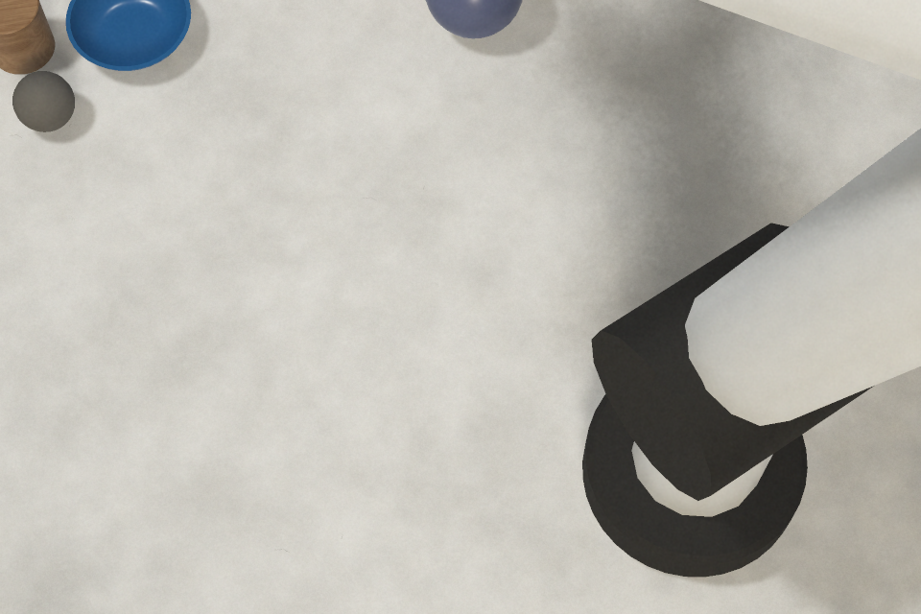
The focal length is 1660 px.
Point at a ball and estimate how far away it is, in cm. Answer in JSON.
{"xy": [43, 101], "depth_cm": 106.8}
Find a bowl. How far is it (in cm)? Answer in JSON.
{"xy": [127, 31], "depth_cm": 112.9}
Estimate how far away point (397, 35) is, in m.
1.13
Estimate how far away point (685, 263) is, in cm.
106.3
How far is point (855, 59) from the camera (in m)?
1.13
